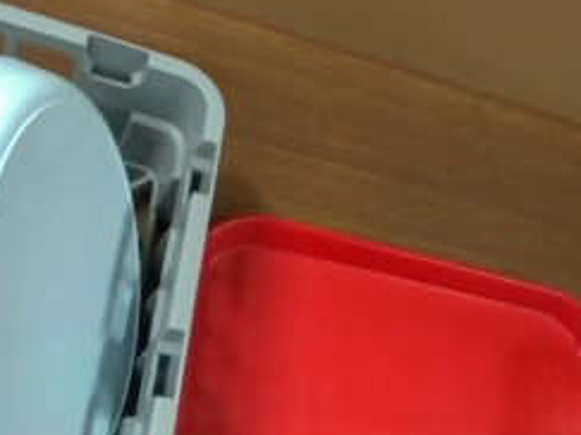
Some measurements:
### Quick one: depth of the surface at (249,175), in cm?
48.7 cm.

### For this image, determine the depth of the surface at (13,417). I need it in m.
0.257 m.

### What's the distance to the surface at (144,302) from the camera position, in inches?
14.8 in.

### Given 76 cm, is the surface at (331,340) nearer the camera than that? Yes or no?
Yes.

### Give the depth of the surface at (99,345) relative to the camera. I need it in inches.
12.6 in.

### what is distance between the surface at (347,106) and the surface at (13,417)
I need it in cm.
34.0 cm.

